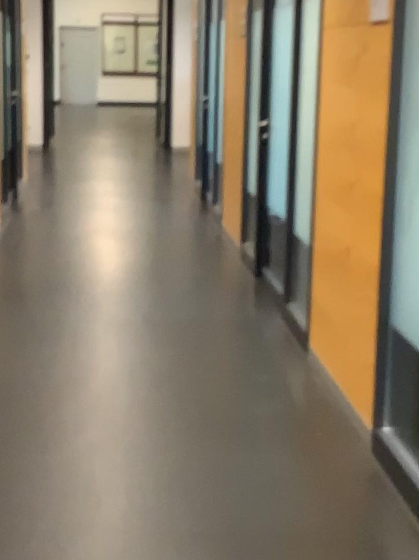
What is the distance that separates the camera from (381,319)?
3.36 m

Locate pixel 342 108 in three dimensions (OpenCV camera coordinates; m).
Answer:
(0.53, -0.68, 3.64)

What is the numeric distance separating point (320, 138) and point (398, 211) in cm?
83

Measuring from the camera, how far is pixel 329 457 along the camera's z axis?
3501mm

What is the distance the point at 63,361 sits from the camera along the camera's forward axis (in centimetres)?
439

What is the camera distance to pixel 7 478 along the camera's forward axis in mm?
3227

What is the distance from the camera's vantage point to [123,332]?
15.9 ft

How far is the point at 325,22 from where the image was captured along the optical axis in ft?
12.0

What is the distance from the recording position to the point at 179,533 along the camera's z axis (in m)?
2.90

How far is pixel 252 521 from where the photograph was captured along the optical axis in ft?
9.84

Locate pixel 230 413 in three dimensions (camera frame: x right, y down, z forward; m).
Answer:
(0.09, 0.54, 3.86)

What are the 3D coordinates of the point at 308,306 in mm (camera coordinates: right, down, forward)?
(467, 122, 4416)

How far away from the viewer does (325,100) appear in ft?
12.4
